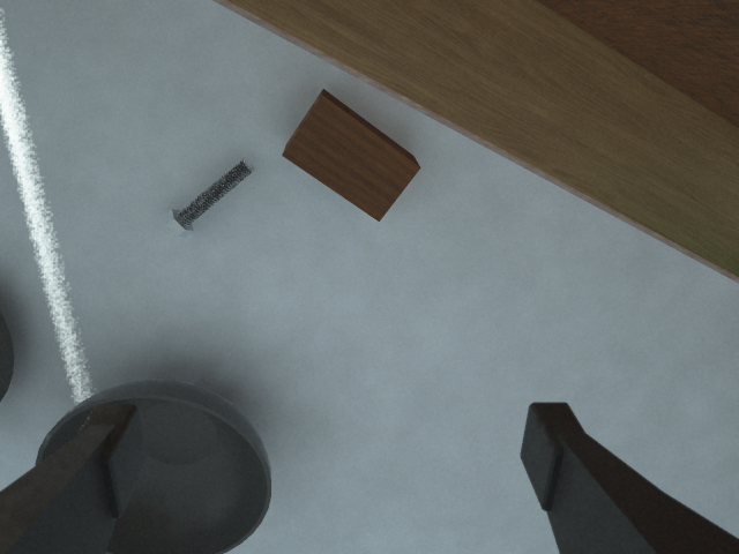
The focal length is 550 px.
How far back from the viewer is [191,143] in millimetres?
326

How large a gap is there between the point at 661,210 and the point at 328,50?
0.815m

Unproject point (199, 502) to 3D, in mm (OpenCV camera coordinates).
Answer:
(-130, 172, 422)

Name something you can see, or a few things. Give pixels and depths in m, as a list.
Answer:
- block (351, 156): 0.304 m
- bowl (184, 469): 0.424 m
- bolt (207, 200): 0.329 m

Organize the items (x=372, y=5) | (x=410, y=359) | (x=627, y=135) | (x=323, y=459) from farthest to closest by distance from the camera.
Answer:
1. (x=627, y=135)
2. (x=372, y=5)
3. (x=323, y=459)
4. (x=410, y=359)

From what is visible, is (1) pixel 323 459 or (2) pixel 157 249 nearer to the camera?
(2) pixel 157 249

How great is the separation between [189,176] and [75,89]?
75 mm

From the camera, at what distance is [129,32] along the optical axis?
299 millimetres

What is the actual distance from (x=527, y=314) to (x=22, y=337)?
346mm

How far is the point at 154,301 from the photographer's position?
1.207 ft

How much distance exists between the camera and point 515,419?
0.428 meters

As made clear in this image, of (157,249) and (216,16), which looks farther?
(157,249)

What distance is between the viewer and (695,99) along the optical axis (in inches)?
44.77

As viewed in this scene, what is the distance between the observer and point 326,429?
1.384ft

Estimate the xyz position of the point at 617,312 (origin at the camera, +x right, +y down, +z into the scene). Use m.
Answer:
(0.176, 0.025, 0.392)

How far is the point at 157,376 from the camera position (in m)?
0.393

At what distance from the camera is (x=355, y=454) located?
43.4 centimetres

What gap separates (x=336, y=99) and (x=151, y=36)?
0.345 ft
